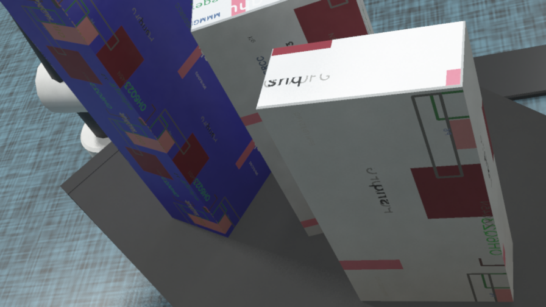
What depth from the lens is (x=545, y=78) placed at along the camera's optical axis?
2.568 feet

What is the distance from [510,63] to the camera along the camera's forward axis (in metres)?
0.815

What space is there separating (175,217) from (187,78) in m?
0.131

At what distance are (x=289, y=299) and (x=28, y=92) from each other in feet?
2.739

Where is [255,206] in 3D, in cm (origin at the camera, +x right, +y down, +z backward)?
(-1.2, 3.7, -50.6)

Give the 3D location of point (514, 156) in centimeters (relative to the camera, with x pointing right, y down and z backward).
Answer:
(15.3, 0.2, -45.4)

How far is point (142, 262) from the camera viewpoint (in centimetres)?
51.0

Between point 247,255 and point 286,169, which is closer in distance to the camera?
point 286,169

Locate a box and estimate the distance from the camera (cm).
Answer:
[395, 161], 31.7 cm

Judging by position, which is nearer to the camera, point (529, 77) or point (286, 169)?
point (286, 169)

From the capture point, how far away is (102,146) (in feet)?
3.077

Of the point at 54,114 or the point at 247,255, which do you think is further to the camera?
the point at 54,114

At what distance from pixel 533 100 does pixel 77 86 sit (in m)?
0.537

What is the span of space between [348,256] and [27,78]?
92.5 centimetres

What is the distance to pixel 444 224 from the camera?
348 millimetres

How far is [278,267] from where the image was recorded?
0.465 meters

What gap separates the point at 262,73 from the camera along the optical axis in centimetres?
36.5

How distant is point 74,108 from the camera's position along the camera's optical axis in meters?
0.897
